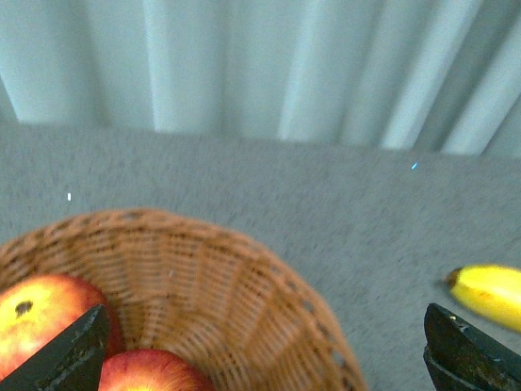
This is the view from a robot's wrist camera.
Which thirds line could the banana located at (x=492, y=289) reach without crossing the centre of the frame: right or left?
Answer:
Right
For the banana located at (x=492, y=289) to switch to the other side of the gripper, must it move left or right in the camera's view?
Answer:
Left
